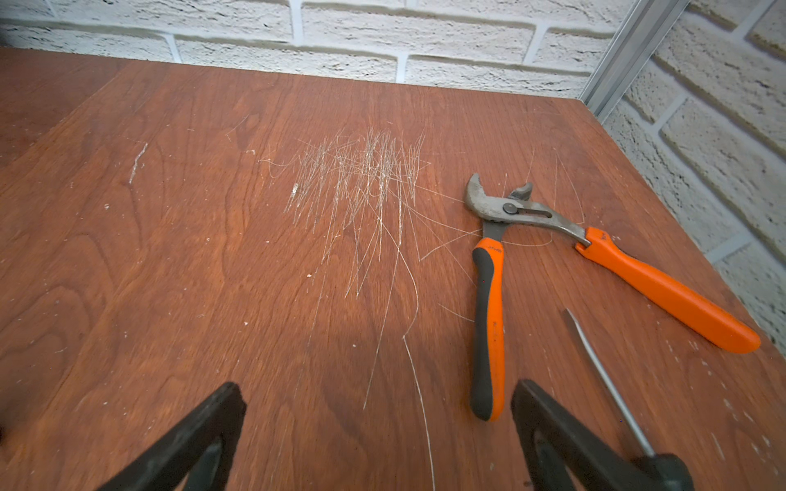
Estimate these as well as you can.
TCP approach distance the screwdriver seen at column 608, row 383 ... 4.6cm
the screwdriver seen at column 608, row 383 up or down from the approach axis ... down
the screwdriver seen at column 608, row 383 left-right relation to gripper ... right
